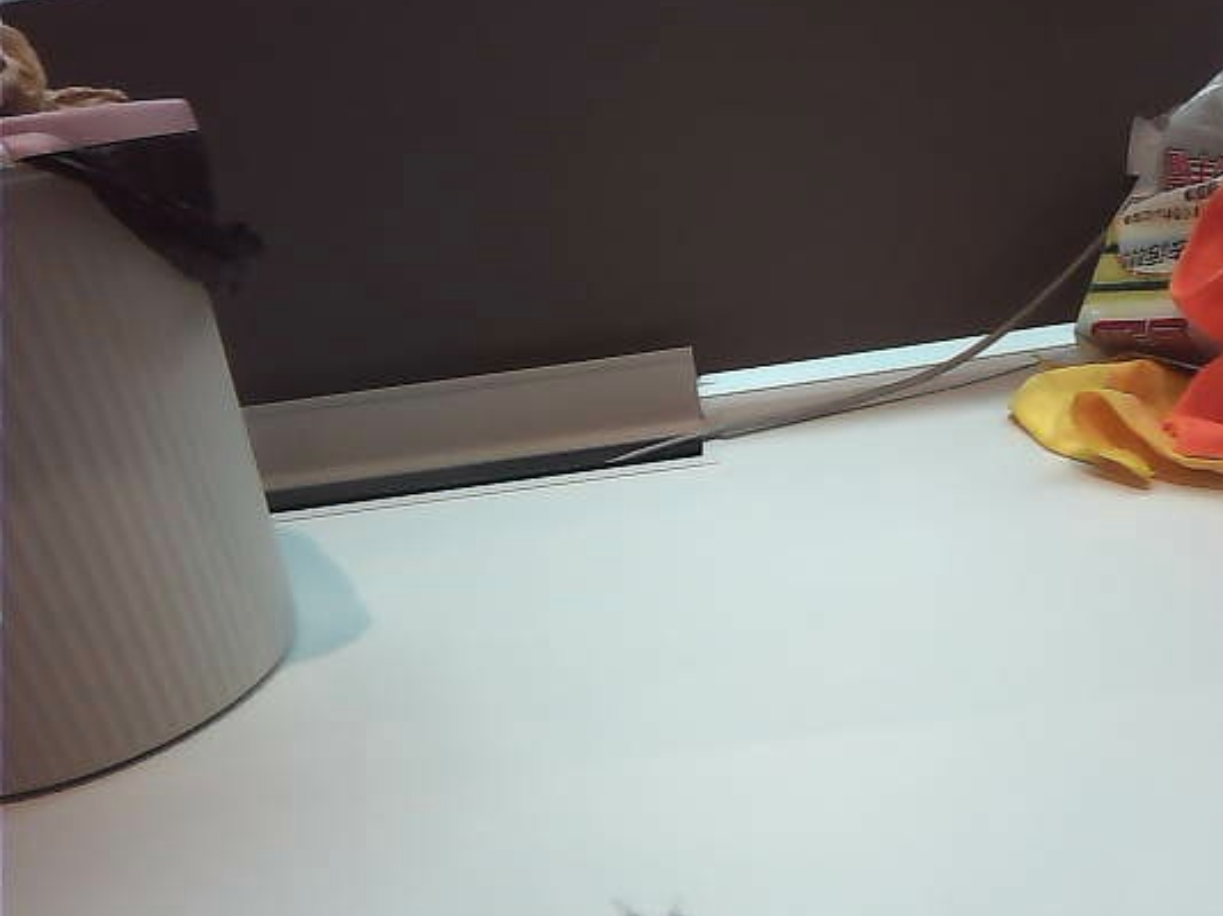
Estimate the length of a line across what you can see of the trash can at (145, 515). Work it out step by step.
Actual span: about 26.9 cm
Endpoints: (145, 104), (145, 752)
Apparent span = 752 - 104 = 648 px
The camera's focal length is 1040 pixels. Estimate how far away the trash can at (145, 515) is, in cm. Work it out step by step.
Distance = focal length * actual span / apparent span = 1040 * 26.9 / 648 = 43.2 cm
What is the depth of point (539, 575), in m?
0.58
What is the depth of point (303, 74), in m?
0.71
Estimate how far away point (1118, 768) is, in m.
0.37
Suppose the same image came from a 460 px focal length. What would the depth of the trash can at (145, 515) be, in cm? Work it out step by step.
Distance = focal length * actual span / apparent span = 460 * 26.9 / 648 = 19.1 cm
